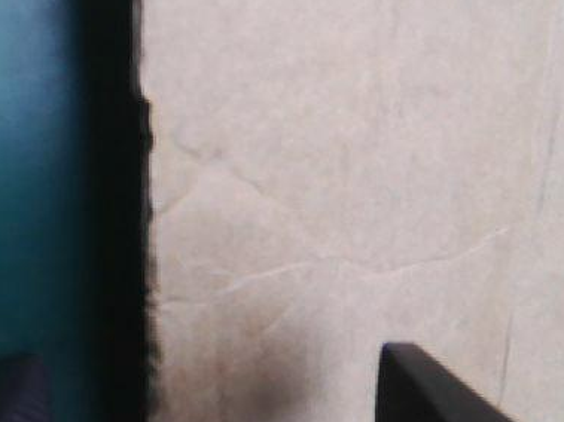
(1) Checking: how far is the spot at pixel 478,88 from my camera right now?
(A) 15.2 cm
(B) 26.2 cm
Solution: A
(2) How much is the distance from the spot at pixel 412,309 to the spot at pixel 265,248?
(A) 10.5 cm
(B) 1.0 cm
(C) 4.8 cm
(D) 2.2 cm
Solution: C
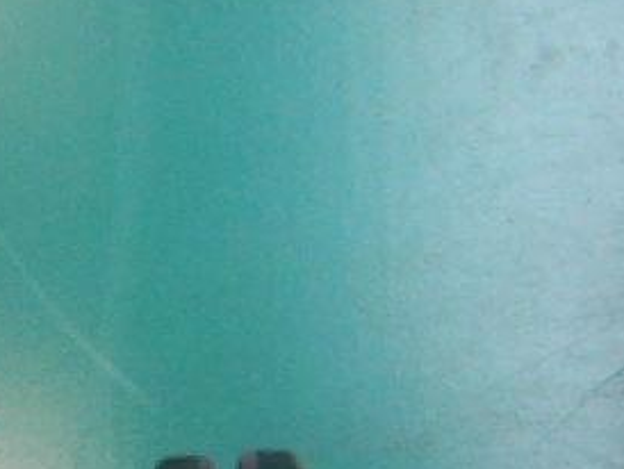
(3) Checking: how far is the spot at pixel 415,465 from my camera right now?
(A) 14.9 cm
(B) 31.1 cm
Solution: B
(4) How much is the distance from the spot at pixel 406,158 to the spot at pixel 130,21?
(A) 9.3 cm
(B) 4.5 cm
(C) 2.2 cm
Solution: A
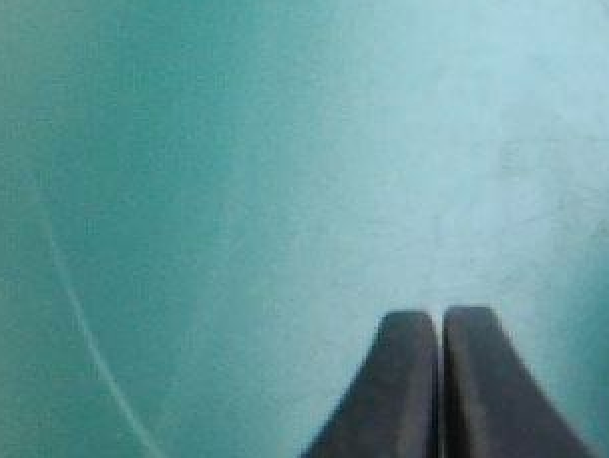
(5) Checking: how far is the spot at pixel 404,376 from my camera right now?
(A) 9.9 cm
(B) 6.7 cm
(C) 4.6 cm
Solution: A
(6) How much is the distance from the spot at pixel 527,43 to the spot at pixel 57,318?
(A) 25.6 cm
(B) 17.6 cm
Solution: B
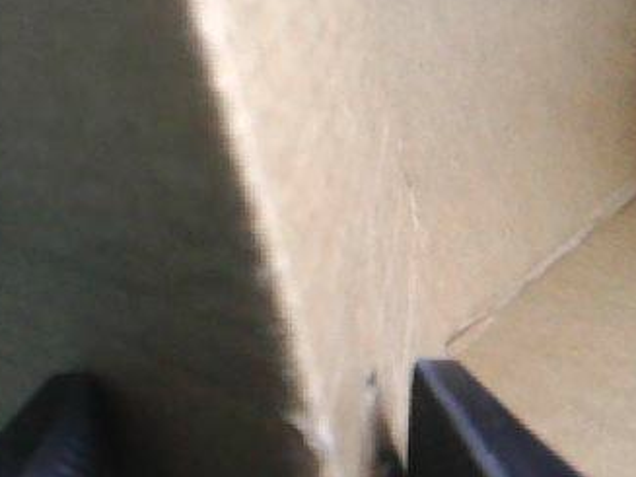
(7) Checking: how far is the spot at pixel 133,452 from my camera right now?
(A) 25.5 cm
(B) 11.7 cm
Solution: B
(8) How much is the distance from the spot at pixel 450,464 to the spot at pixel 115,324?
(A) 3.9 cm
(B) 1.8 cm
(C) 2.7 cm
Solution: A
